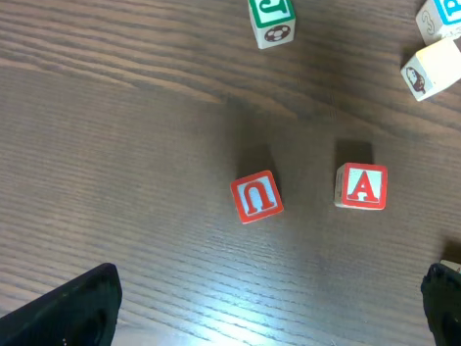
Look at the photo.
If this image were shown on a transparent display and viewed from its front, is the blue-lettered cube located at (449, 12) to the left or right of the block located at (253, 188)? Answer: Right.
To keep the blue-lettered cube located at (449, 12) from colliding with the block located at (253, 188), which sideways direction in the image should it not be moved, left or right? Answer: Left.
